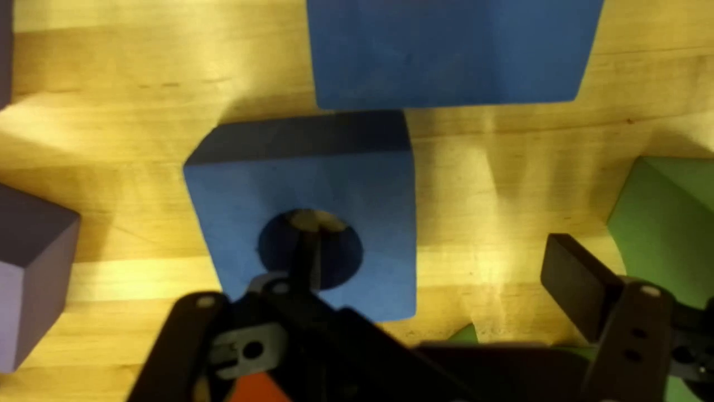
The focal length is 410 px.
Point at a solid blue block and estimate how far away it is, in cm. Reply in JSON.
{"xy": [425, 53], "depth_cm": 11.1}
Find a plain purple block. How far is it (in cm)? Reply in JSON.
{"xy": [38, 224], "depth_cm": 17.1}
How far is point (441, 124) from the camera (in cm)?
15.9
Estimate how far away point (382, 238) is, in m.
0.15
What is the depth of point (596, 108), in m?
0.15
